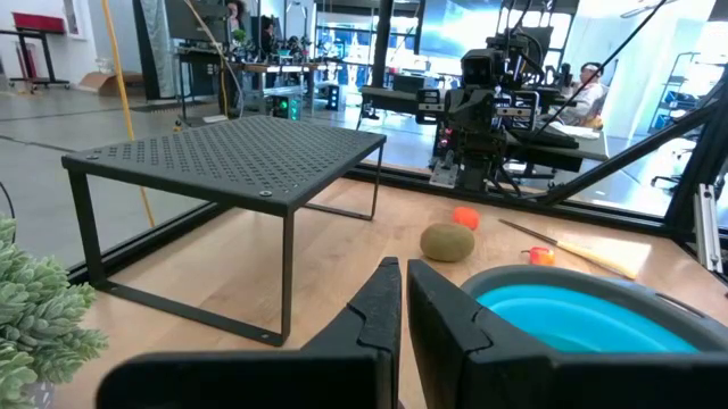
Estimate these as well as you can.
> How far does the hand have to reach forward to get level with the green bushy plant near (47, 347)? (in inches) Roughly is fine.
2 in
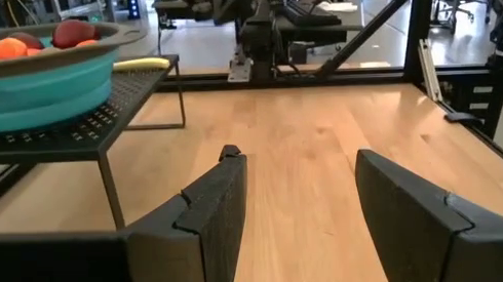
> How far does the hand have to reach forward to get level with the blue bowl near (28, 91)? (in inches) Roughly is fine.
7 in
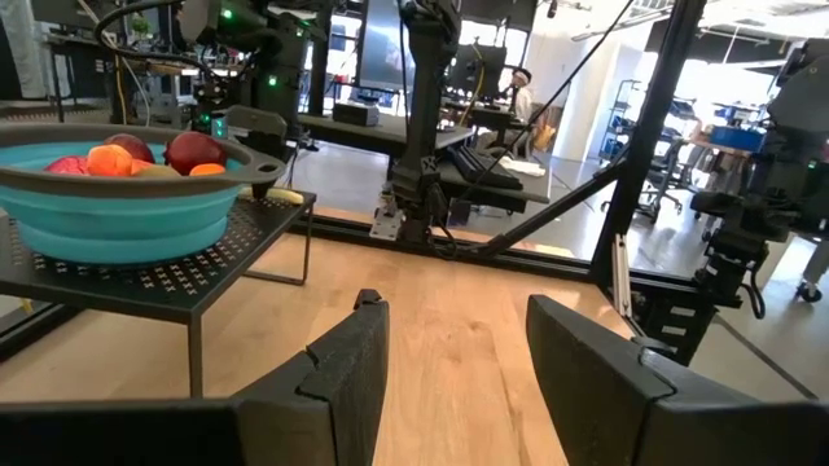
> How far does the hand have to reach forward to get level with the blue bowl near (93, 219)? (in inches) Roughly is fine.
6 in
